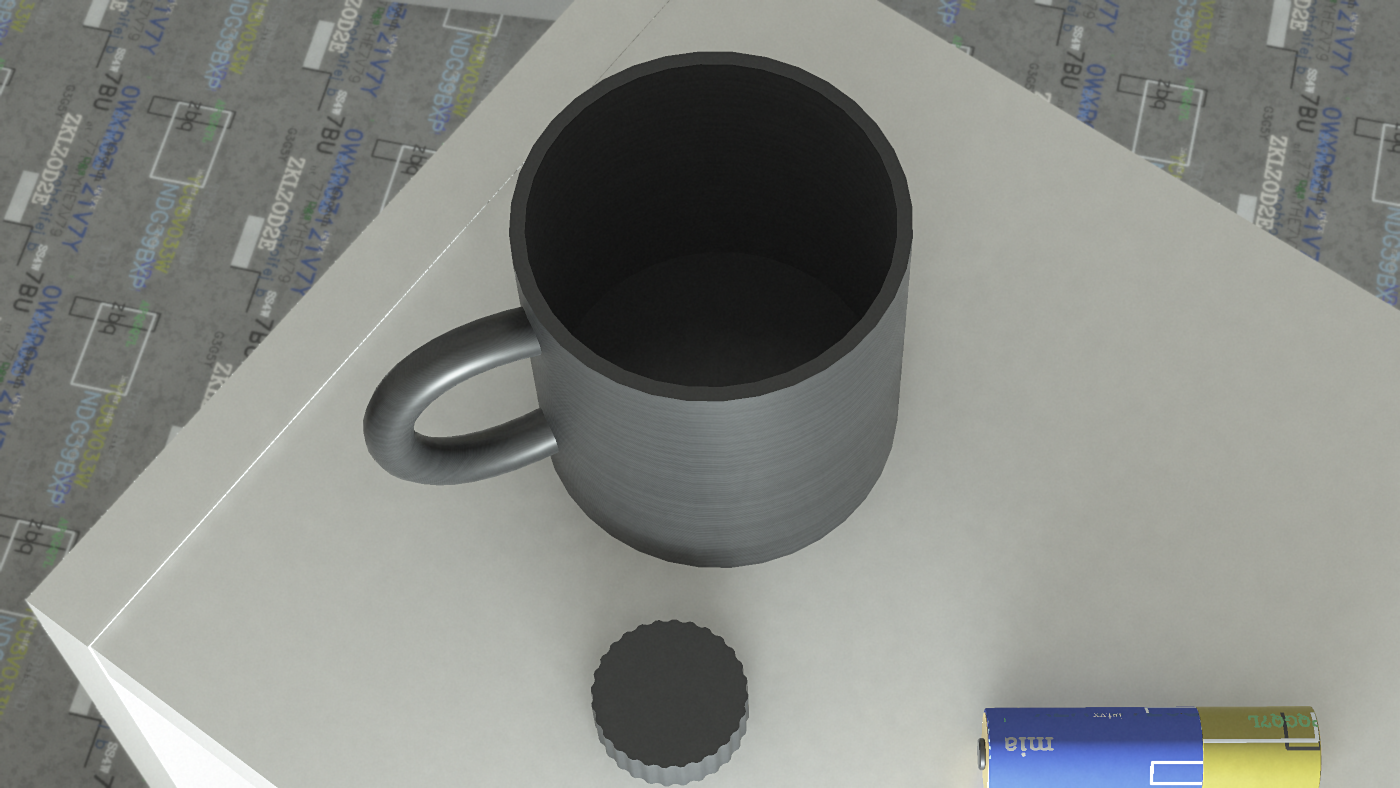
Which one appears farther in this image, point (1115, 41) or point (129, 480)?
point (1115, 41)

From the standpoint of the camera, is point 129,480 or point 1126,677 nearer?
point 1126,677

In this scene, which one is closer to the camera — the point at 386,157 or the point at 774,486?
the point at 774,486

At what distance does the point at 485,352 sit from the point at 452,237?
95 millimetres

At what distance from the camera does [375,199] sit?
2.25 metres

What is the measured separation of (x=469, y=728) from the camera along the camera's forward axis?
55.4cm

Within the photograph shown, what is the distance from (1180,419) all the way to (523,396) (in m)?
0.14

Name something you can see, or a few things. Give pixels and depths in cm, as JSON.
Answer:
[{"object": "battery", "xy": [1150, 747], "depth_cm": 52.9}, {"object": "mug", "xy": [692, 285], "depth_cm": 59.4}]

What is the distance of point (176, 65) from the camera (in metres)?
2.31

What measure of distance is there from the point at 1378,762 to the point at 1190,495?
0.07m

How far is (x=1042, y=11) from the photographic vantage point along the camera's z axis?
2.31 m

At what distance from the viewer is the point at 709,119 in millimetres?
549

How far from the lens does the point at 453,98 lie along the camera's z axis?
7.503ft

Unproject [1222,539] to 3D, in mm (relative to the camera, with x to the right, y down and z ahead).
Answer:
(110, 31, 568)

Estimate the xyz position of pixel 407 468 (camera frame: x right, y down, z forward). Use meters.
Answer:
(-0.058, 0.015, 0.539)

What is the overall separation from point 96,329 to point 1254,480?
5.692 feet

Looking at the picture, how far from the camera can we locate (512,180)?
2.008ft

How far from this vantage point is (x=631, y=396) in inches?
19.79
